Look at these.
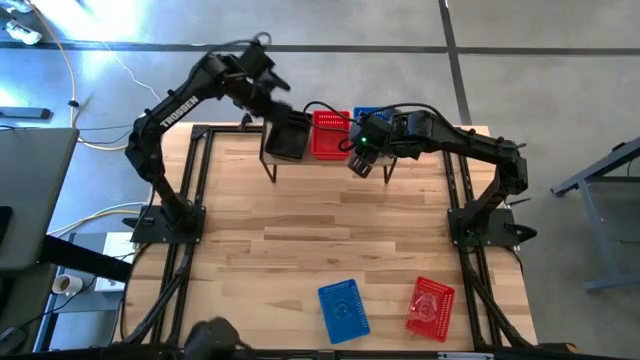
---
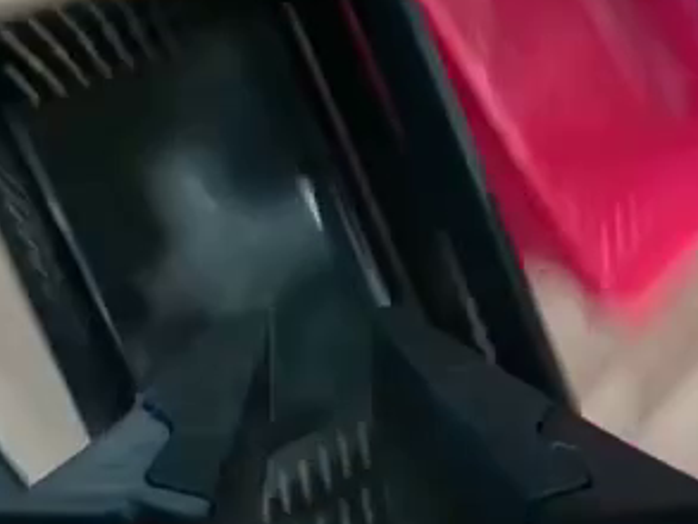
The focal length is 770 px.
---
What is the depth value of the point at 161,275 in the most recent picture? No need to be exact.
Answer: Depth: 22 cm.
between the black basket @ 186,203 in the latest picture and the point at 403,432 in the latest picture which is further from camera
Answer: Probably the black basket @ 186,203 in the latest picture.
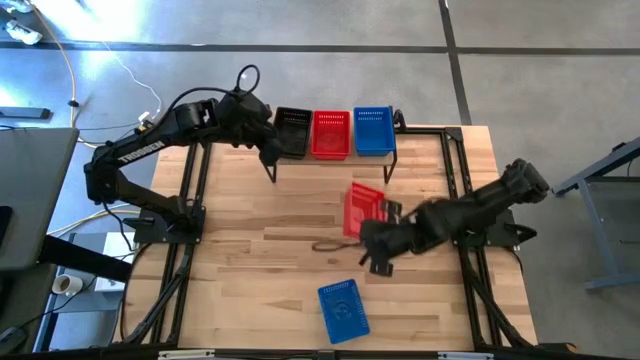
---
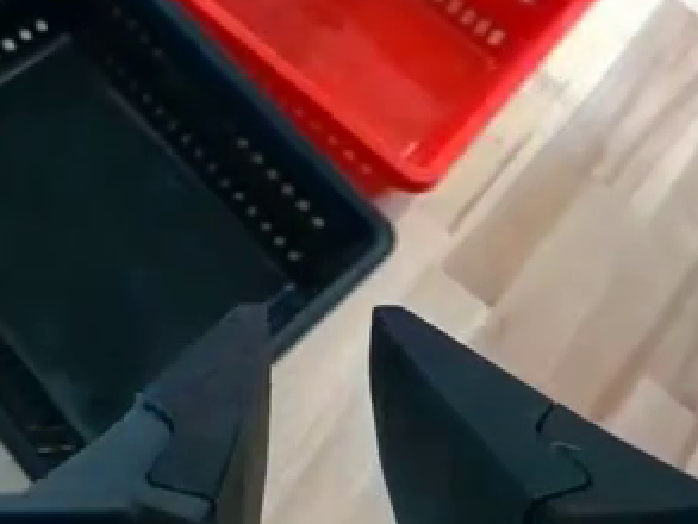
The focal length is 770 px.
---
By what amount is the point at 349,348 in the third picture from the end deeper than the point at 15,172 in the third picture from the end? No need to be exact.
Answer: 5 cm.
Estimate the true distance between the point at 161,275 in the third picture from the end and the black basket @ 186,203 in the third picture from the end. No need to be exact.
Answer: About 2 cm apart.
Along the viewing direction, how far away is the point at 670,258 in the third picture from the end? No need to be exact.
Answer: Close to 24 cm.
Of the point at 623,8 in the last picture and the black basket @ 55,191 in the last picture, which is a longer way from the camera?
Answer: The point at 623,8 in the last picture is further away.
